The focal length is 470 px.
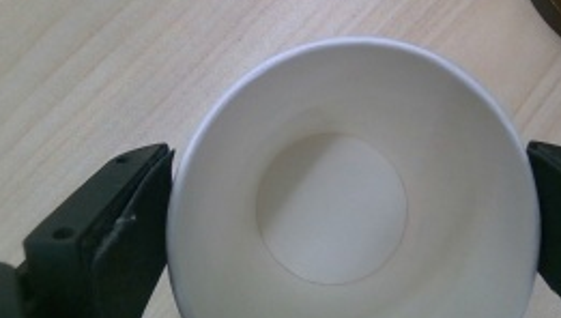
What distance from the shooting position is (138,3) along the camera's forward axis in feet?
0.58

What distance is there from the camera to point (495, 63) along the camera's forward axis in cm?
16.9

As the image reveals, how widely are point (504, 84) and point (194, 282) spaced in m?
0.14

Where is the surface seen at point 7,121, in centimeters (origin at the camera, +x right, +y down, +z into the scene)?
(-10.2, -1.4, 17.6)

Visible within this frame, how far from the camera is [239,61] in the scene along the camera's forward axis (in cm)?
17.3

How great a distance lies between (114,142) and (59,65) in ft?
0.12

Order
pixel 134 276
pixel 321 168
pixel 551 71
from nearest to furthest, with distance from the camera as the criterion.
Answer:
pixel 134 276 < pixel 321 168 < pixel 551 71

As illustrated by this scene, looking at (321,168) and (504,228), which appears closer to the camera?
(504,228)

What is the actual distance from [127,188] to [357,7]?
0.12m

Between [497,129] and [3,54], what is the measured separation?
176 millimetres

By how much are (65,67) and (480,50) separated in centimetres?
15.6

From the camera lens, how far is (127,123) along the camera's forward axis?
0.17m

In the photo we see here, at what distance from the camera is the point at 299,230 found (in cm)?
14.0

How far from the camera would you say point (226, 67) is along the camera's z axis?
0.17 meters

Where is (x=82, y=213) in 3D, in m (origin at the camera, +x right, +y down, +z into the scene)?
(-0.029, 0.008, 0.071)

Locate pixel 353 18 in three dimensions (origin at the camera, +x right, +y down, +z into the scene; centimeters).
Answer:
(2.8, -5.3, 17.2)

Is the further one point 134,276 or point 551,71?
point 551,71

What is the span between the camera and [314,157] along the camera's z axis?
138 millimetres

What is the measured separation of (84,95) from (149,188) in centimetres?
10.9

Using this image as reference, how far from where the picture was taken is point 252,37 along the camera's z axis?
0.569 ft

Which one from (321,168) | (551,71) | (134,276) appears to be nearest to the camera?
(134,276)

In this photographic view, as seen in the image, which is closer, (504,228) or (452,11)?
(504,228)

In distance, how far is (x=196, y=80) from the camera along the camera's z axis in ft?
0.57
